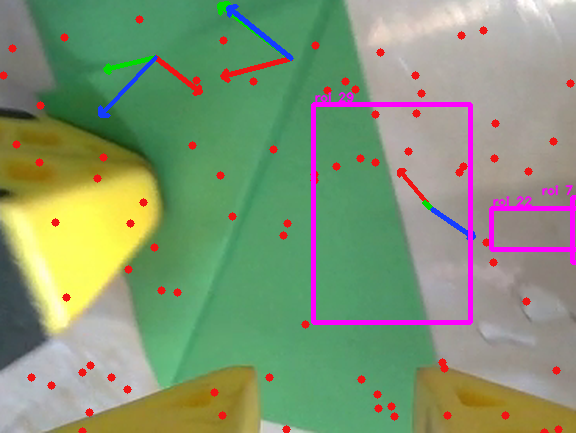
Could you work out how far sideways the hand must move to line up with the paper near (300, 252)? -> I'd say 0.7cm left.
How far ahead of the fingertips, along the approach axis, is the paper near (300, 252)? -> About 4.2cm, forward only.
